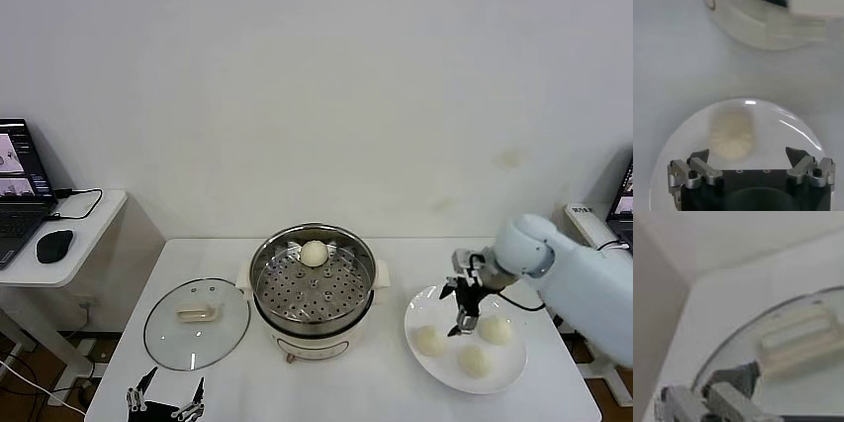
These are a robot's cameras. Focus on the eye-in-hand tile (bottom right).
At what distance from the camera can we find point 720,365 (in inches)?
22.03

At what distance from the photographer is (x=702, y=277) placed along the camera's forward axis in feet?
2.58

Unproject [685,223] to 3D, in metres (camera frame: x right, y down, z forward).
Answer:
(-0.081, -0.149, 0.754)

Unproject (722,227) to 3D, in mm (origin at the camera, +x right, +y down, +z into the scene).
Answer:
(-24, -143, 751)

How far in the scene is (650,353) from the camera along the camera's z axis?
89.6 centimetres

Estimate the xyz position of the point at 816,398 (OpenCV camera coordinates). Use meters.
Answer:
(0.075, 0.078, 0.448)

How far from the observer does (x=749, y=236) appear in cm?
75.5

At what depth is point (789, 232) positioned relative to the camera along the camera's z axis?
742 millimetres

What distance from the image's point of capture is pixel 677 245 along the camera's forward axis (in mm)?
778

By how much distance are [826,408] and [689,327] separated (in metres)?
0.29

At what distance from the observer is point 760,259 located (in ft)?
2.47

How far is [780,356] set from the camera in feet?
1.54

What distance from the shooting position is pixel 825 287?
1.982 ft
